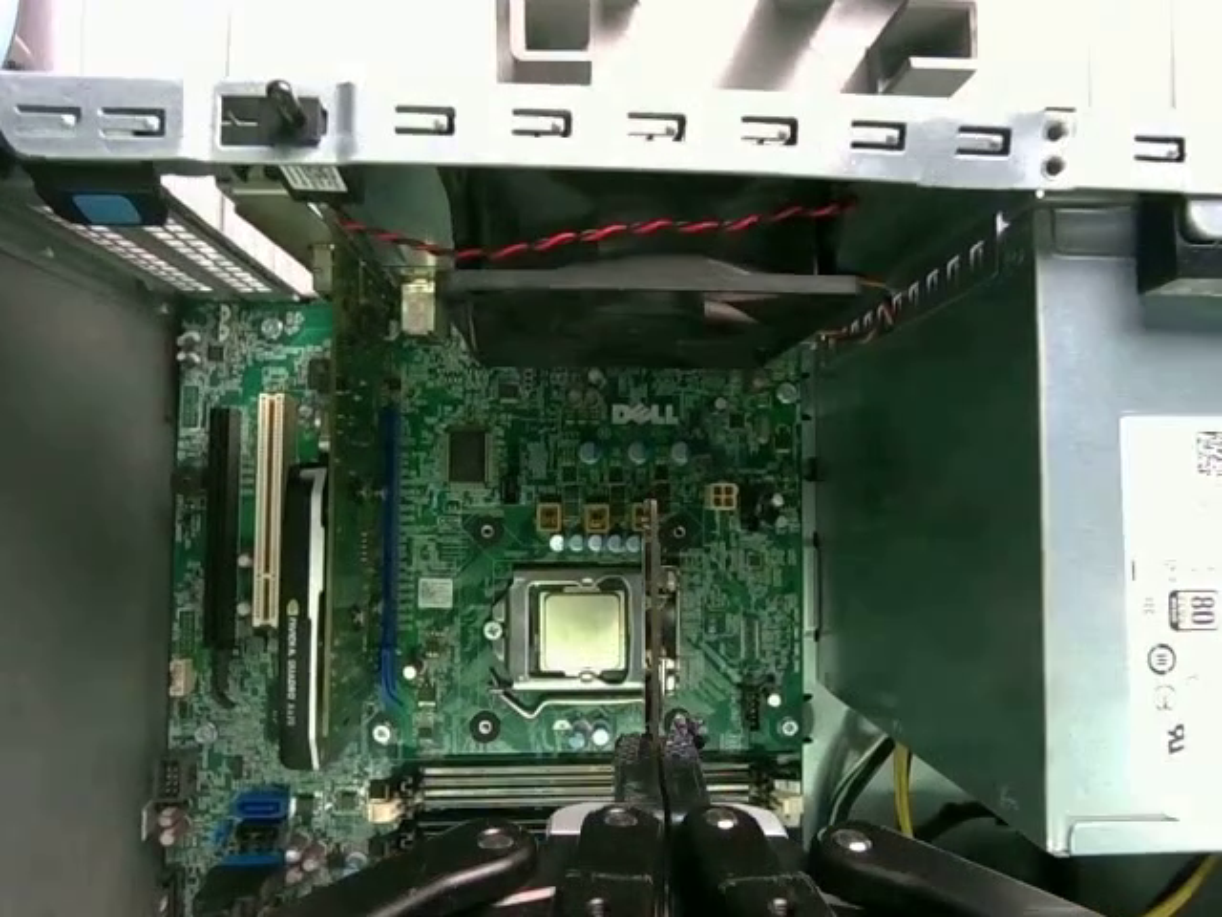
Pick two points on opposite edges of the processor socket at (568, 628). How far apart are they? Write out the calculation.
Physical size ≈ 4.7 cm
Edges: (568, 568), (568, 690)
Apparent size = 690 - 568 = 122 px
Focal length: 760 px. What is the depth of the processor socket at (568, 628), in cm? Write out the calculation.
Depth = focal length × physical size / apparent size = 760 × 4.7 / 122 = 29.3 cm
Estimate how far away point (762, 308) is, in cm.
18.1
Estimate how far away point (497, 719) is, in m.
0.292
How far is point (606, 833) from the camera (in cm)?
10.3
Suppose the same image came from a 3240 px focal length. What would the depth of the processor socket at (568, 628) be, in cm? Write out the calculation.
Depth = focal length × physical size / apparent size = 3240 × 4.7 / 122 = 124.8 cm
